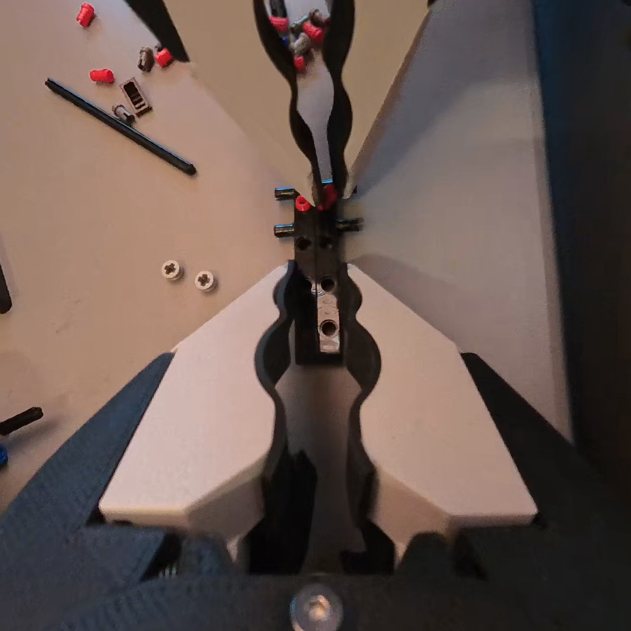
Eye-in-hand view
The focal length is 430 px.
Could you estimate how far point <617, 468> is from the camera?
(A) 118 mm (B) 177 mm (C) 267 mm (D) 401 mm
A
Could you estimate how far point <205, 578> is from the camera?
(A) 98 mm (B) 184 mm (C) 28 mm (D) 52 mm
D
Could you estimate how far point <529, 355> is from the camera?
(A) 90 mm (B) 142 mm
B
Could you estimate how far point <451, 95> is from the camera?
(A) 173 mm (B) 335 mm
A
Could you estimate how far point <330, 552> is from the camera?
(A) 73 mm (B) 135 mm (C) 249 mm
B
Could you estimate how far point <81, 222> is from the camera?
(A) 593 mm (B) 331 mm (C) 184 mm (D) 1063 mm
C
